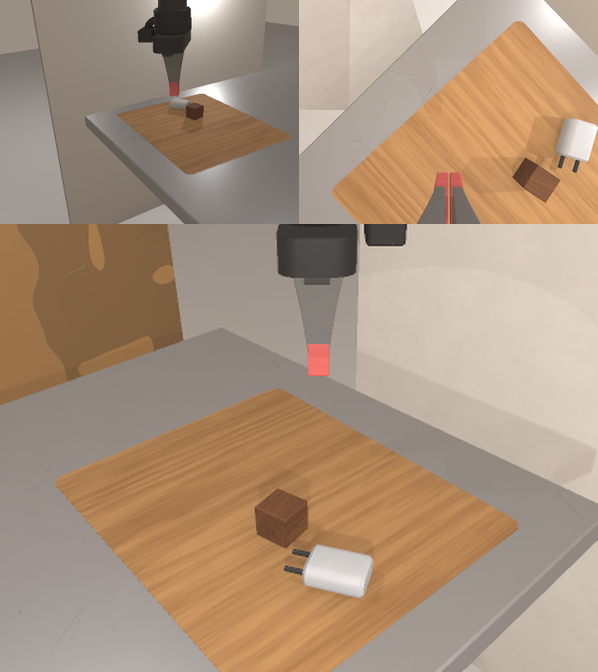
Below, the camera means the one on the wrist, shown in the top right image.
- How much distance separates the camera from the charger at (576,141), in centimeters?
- I'd say 18.8 centimeters.
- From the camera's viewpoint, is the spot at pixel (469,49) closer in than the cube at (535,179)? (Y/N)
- N.
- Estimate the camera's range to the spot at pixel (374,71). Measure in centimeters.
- Roughly 78.9 centimeters.
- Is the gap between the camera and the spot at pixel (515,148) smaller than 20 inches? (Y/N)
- Y.
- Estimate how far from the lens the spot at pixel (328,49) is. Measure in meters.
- Its depth is about 0.488 meters.
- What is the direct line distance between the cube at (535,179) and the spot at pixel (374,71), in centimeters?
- I get 80.7 centimeters.
